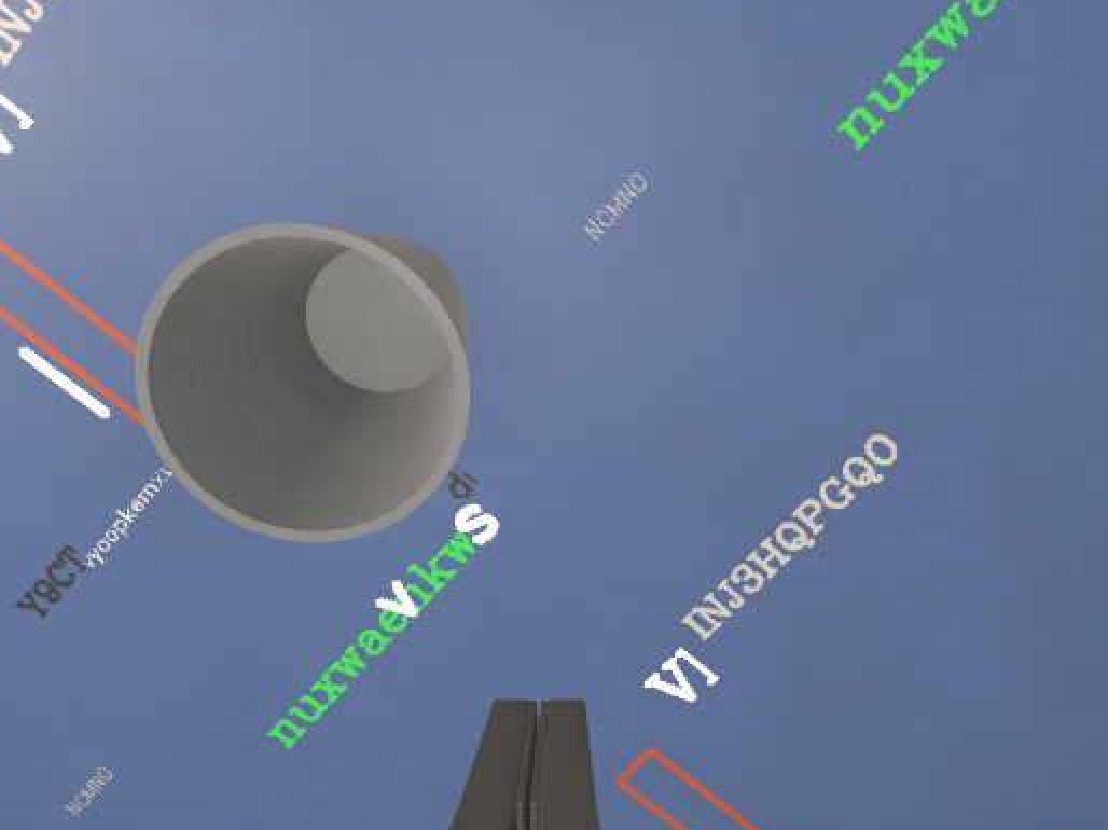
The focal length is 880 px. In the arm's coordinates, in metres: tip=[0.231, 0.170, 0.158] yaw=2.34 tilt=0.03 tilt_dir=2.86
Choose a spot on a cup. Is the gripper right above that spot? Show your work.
Cup: pixel (307, 378)
Going straight down, the gripper lands at: (565, 400)
Gap right in the image ≈ -0.082 m
Gap up in the image ≈ 0.014 m
Image right, in the arm's axes = (cos(yaw), sin(yaw)) = (cos(2.34), sin(2.34)) = (-0.696, 0.718)
Image up, in the arm's axes = (-sin(yaw), cos(yaw)) = (-0.718, -0.696)
Move = gap right · image right + gap up · image up = -0.082 · (-0.696, 0.718) + 0.014 · (-0.718, -0.696) = (0.047, -0.069) m
New position = tip + move = (0.231, 0.170) + (0.047, -0.069) = (0.278, 0.101) m
Distance to move = √(0.047² + (-0.069)²) = 0.083 m
Lined up (within 0.02 m)? 0.083 ≥ 0.02, so no
